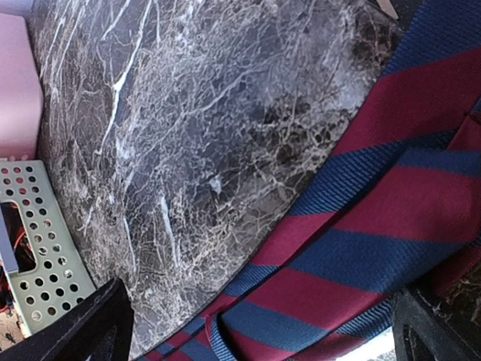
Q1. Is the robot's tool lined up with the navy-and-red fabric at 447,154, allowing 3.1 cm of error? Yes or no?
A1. No.

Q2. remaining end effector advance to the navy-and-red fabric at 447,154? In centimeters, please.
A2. Close to 0.8 cm.

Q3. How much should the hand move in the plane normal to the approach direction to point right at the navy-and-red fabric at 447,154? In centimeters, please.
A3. Shift 5.3 cm to the right and 5.0 cm up.

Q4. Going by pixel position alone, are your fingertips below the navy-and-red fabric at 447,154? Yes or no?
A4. Yes.

